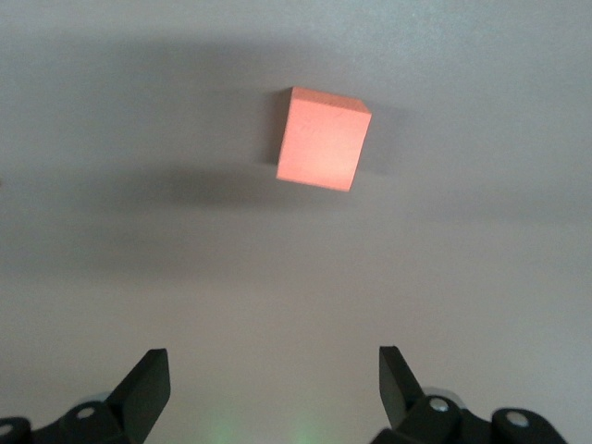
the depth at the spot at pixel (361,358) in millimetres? ~455 millimeters
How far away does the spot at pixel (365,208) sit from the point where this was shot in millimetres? ~353 millimeters
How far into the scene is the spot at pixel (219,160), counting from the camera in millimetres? ~332 millimeters
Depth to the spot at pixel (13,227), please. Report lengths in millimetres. ~369 millimeters
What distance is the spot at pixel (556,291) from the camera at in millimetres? ~399 millimeters
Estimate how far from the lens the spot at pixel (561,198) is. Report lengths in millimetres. ~344 millimeters
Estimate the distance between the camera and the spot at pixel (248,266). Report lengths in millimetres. ~389 millimeters
